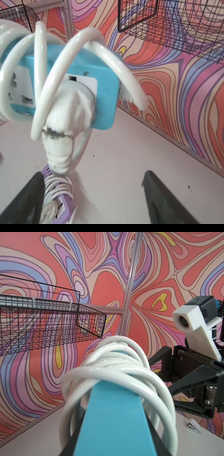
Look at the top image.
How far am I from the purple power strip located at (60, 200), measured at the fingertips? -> Around 34.9 centimetres to the purple power strip located at (60, 200).
